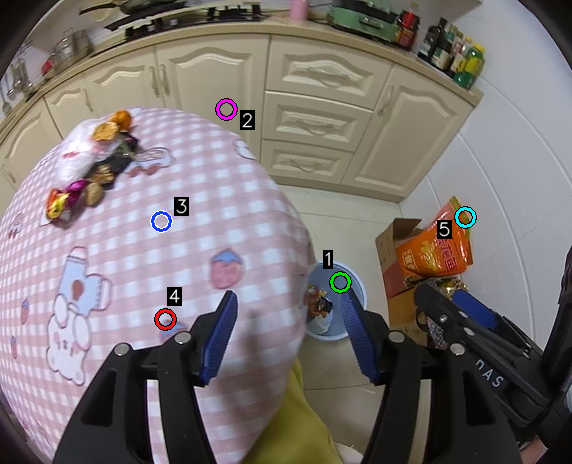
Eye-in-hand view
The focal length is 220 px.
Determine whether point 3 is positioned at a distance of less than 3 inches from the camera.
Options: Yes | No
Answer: No
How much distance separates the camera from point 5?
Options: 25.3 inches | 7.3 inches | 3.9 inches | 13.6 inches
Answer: 25.3 inches
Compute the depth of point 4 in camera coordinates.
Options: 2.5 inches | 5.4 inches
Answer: 5.4 inches
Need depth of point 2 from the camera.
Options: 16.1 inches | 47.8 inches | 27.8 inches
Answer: 27.8 inches
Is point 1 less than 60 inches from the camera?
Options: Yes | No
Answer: Yes
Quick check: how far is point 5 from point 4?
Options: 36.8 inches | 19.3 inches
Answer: 36.8 inches
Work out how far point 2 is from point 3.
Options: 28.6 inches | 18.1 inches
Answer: 28.6 inches
